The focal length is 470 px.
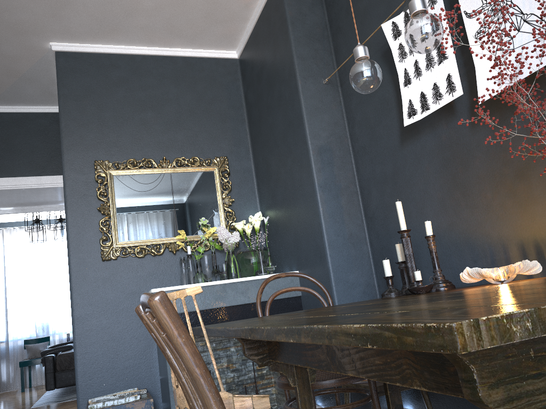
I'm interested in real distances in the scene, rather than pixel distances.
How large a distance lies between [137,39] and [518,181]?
3088mm

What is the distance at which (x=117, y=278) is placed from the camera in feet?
11.4

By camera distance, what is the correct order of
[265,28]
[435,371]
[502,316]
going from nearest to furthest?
[502,316] → [435,371] → [265,28]

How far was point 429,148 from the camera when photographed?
2.36 meters

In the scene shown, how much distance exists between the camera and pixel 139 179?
12.0 ft

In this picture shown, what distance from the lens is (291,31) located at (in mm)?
3135

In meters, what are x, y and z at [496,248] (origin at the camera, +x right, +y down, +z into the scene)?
(0.95, 0.15, 2.01)

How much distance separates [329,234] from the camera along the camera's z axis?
2.88m

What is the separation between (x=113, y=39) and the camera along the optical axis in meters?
3.76

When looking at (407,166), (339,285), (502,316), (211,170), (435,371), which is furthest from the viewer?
(211,170)

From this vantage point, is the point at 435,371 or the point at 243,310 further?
the point at 243,310

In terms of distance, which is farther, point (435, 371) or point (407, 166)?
point (407, 166)

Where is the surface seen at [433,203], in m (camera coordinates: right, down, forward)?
(0.80, -0.04, 2.36)

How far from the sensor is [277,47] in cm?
335

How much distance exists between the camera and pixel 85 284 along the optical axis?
339 centimetres

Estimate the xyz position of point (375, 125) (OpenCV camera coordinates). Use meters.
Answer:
(0.60, -0.51, 2.80)

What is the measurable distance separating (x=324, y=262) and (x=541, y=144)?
1423 mm

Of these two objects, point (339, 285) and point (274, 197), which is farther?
point (274, 197)

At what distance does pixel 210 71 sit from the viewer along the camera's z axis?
410 cm

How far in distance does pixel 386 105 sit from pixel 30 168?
3494mm

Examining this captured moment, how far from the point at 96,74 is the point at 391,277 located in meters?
2.92

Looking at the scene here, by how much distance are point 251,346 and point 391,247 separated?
1255 millimetres

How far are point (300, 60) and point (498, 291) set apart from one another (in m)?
2.40
